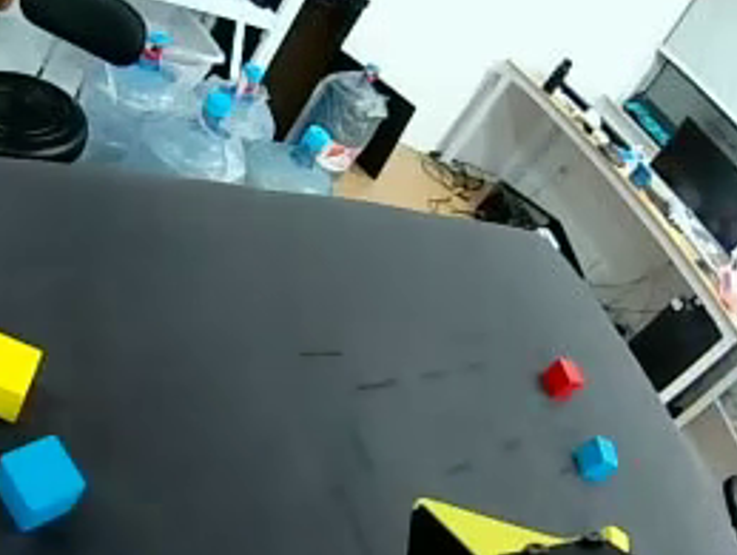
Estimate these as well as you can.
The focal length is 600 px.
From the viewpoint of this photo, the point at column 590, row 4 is 2.66 m away.
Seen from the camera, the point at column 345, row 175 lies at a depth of 2.35 m.
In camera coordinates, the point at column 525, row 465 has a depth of 0.50 m.
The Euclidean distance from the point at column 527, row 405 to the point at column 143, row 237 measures 0.39 m.
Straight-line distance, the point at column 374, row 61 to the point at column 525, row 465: 2.23 m.
